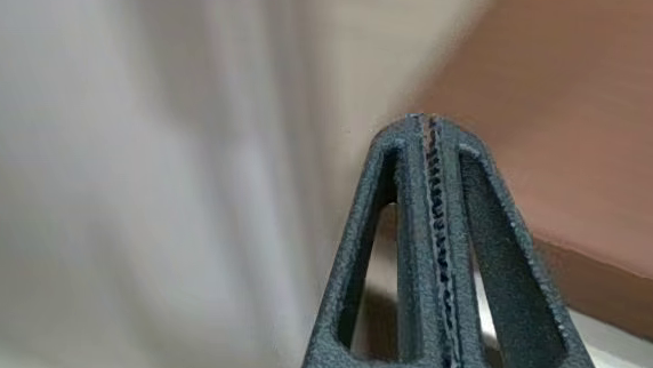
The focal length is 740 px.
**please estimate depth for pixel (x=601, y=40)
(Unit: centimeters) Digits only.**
78

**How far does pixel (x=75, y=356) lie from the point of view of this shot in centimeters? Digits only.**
106

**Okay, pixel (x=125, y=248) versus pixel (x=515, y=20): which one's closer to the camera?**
pixel (x=125, y=248)

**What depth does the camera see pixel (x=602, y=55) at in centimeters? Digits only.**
76

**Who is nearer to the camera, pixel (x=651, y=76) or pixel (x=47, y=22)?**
pixel (x=47, y=22)

